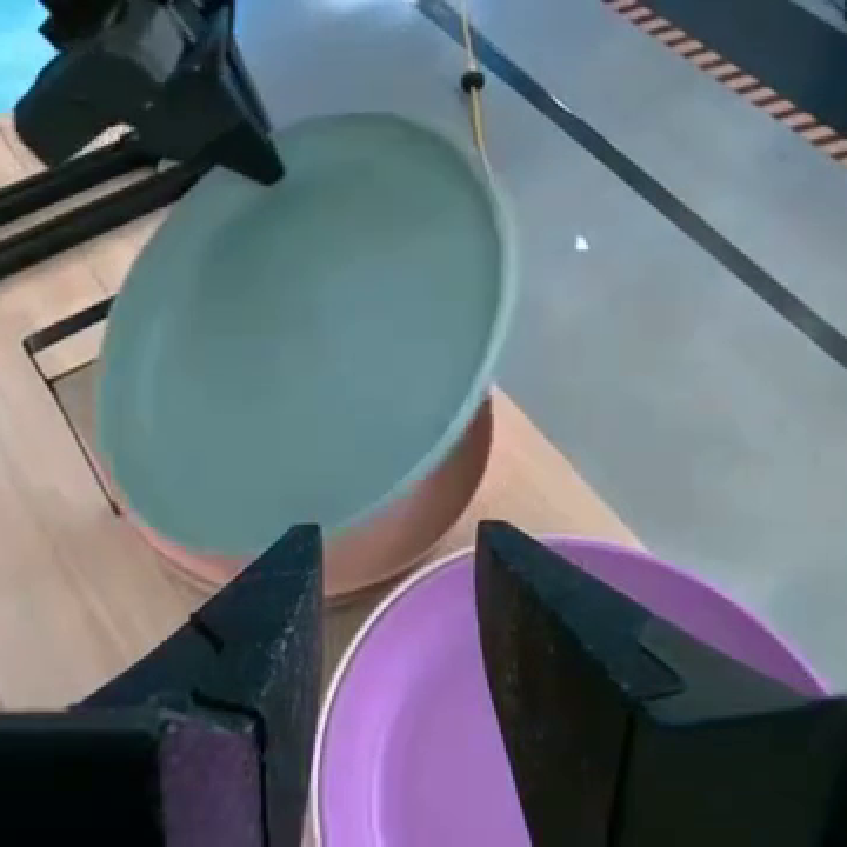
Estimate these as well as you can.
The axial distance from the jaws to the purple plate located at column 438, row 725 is 13.9 cm.
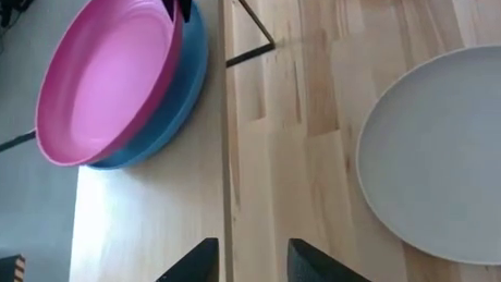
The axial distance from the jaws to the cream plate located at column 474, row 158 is 22.6 cm.
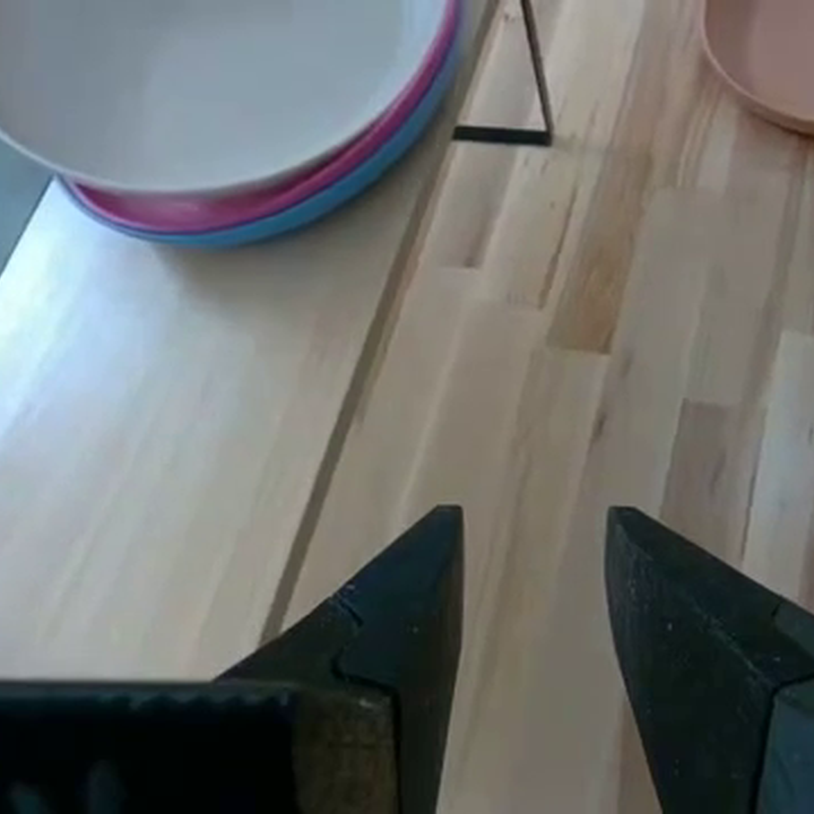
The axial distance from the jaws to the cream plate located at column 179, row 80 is 27.0 cm.
